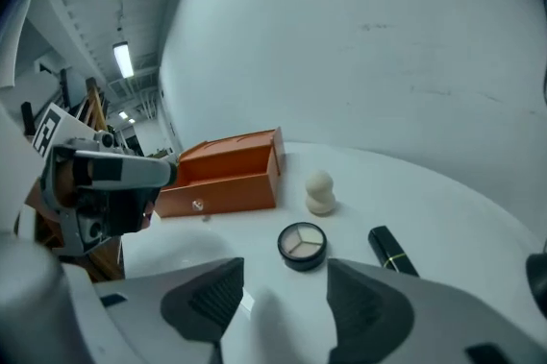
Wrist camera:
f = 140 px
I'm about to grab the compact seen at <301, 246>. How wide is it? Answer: That'd be about 4.5 cm.
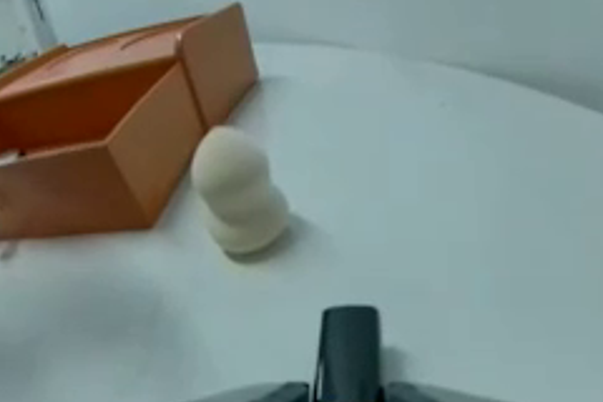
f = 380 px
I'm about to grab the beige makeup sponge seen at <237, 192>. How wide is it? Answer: That'd be about 3.1 cm.
